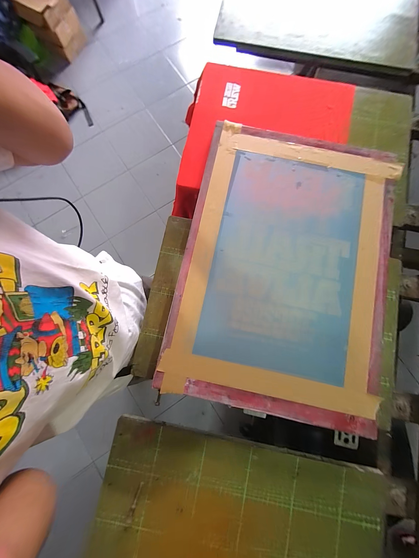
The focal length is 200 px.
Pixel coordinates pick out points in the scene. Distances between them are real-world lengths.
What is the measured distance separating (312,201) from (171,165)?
1.360 meters

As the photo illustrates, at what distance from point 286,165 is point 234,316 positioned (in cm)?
39.9

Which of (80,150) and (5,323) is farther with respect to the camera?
(80,150)

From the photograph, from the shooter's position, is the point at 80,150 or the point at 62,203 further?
the point at 80,150

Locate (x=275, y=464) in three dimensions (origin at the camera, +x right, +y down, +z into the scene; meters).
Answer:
(0.144, 0.402, 0.436)

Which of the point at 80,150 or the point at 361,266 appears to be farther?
the point at 80,150

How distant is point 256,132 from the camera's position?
522mm

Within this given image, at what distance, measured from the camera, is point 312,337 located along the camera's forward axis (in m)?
0.440

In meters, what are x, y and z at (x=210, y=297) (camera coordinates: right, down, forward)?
(0.002, 0.042, 0.456)

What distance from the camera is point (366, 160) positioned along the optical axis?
510mm

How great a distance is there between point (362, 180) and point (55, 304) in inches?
27.09

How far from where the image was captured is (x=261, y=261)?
18.52 inches

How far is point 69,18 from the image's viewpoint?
147.5 cm

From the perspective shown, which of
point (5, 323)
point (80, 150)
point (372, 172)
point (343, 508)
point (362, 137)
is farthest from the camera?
point (80, 150)

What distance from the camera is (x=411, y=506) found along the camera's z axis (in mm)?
429

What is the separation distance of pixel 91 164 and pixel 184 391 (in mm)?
1821

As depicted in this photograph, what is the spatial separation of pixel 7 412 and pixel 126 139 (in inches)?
77.11

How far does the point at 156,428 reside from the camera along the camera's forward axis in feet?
1.478

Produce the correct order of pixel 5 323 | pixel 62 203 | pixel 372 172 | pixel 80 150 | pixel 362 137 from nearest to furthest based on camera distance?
pixel 5 323, pixel 372 172, pixel 362 137, pixel 62 203, pixel 80 150

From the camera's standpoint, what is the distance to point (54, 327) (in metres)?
0.240

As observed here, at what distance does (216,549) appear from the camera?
0.414 metres

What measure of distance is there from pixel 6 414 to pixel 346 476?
24.40 inches

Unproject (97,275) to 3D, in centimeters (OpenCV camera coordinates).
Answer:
(-19.9, -0.7, 35.9)
